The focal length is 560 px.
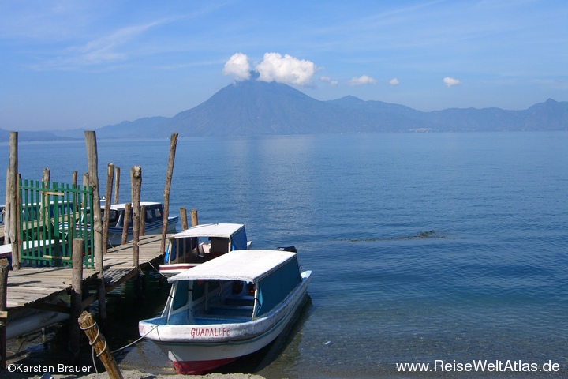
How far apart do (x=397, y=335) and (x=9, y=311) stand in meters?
10.9

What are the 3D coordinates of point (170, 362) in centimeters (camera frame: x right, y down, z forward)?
(-312, 472, 1527)

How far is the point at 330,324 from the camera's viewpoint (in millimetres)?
18422

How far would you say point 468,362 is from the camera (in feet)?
50.2

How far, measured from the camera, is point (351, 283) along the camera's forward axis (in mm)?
23562

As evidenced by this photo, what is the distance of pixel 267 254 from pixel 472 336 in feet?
22.4

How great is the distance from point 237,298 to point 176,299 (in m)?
3.00

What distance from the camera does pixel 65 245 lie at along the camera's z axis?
63.4 feet

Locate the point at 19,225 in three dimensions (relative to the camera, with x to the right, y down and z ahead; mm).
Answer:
(-7758, 1052, 16344)

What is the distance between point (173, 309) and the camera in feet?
48.2

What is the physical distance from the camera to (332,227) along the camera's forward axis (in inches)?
1454

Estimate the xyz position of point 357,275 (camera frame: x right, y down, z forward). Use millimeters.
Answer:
(3278, 3804, 24781)

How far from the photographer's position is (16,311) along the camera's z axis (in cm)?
1266

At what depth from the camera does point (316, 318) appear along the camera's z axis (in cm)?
1912

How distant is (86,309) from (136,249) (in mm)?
2442

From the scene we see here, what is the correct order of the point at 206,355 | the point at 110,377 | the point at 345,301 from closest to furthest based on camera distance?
1. the point at 110,377
2. the point at 206,355
3. the point at 345,301

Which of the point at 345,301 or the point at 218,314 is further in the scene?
the point at 345,301

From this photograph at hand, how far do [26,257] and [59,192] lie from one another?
7.13ft

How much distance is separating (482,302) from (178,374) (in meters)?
11.8

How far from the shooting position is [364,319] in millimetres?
18875

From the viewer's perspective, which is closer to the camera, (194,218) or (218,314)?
(218,314)

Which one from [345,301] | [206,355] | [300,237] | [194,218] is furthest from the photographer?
[300,237]

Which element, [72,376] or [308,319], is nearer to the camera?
[72,376]
